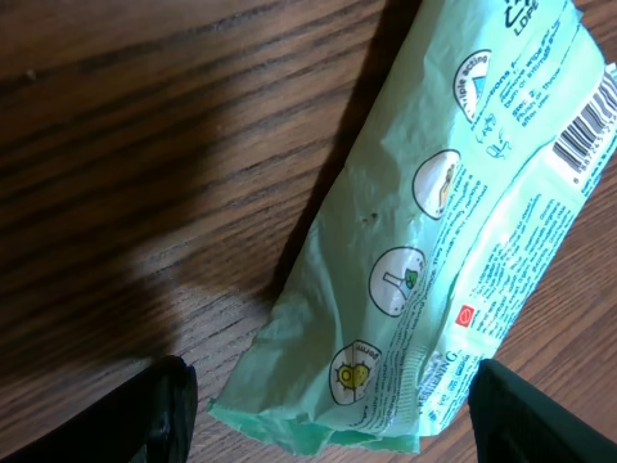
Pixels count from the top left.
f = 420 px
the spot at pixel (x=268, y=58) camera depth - 0.088 m
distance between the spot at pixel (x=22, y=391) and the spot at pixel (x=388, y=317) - 0.082 m
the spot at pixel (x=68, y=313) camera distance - 0.092 m
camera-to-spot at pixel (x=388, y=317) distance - 0.087 m
